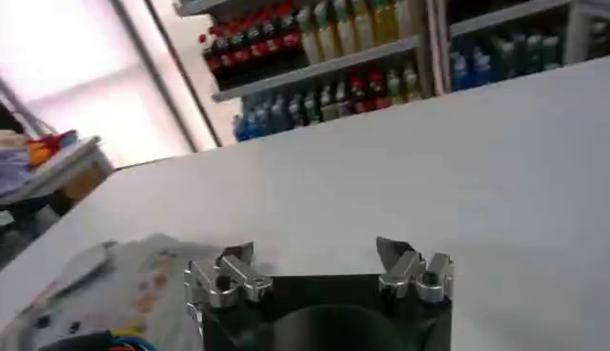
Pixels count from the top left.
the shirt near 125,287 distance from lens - 38.2 cm.
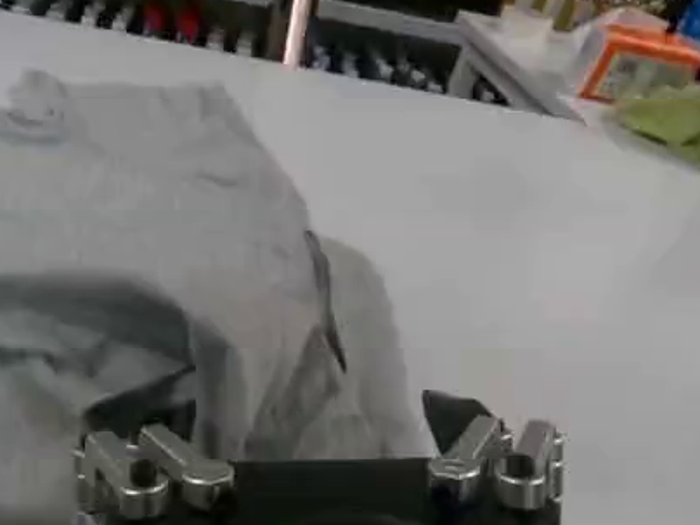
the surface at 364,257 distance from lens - 37.5 cm.
